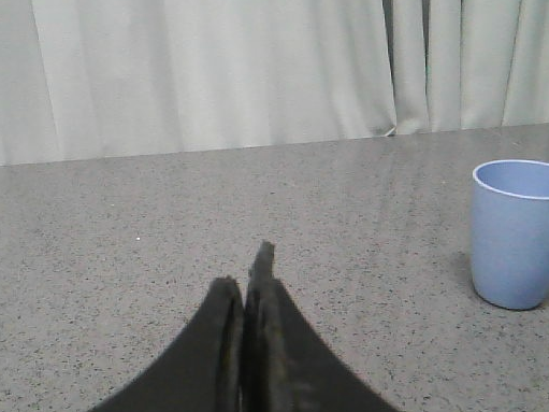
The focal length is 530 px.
farther one between the point at (349,327) and the point at (503,25): point at (503,25)
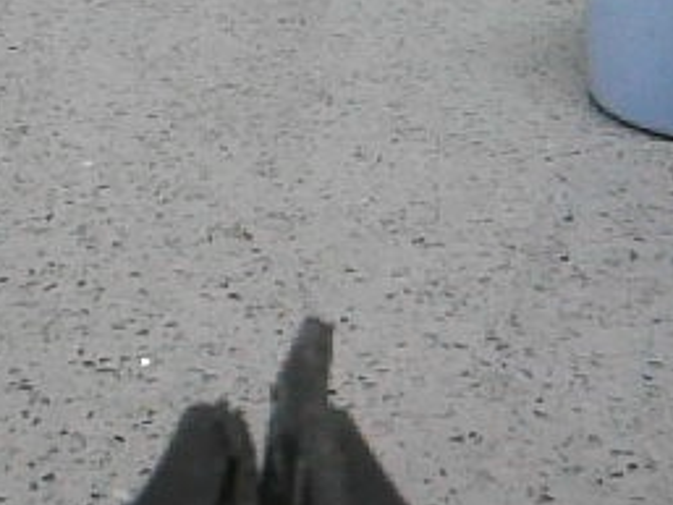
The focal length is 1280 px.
farther one between the point at (318,367) and the point at (158,74): point at (158,74)
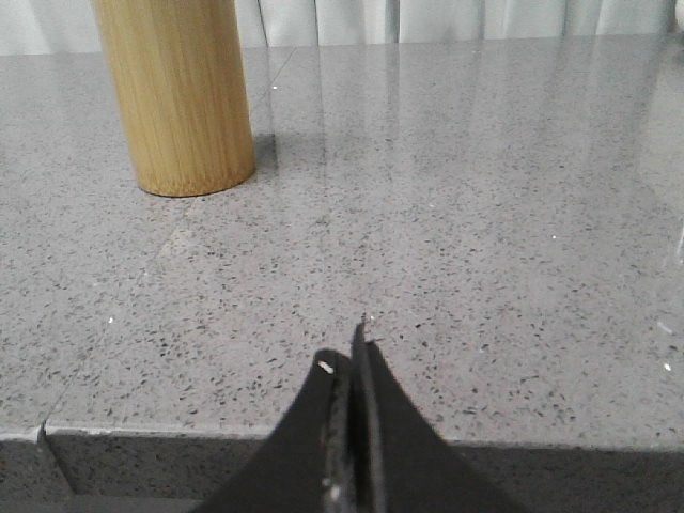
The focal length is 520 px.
farther one between the point at (286,392) and the point at (651,179): point at (651,179)
